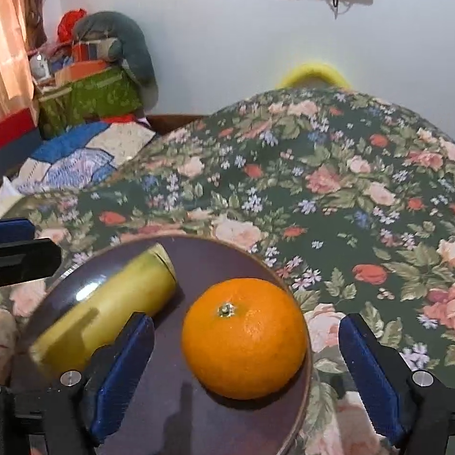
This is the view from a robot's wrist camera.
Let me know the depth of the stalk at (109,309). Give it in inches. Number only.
6.5

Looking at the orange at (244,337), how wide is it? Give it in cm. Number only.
6.1

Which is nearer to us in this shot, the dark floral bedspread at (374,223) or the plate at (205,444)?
plate

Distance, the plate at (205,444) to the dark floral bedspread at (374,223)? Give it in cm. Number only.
24.5

